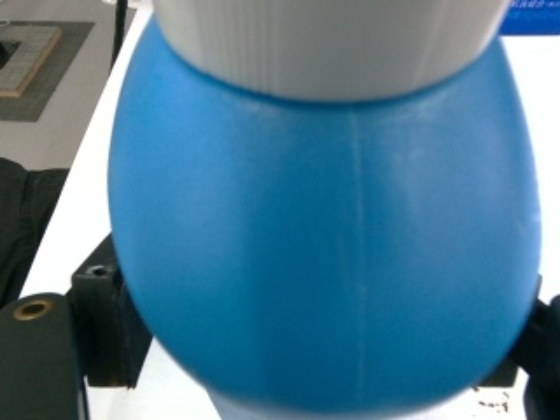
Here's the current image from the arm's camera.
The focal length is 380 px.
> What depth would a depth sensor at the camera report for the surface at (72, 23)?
5.1 feet
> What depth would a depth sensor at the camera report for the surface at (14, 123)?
4.0 feet
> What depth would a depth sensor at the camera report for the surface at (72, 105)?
4.1 feet
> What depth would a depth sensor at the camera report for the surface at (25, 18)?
5.1 feet
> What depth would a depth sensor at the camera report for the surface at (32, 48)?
4.6 feet
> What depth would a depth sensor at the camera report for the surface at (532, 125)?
0.9 feet
